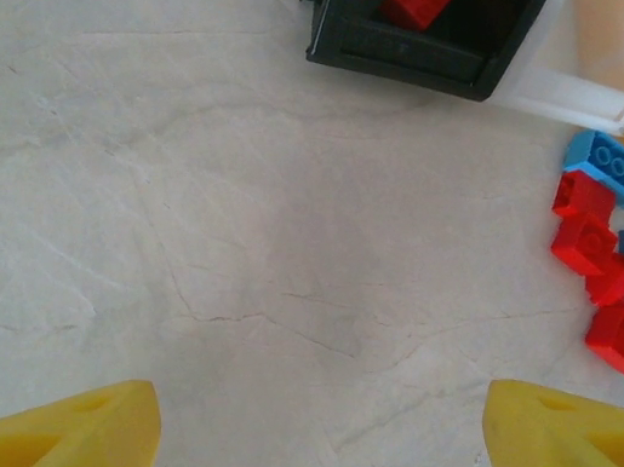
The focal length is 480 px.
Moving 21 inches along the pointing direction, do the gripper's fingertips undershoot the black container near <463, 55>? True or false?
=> false
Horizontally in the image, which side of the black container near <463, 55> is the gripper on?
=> left
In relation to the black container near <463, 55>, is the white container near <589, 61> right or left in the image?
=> right
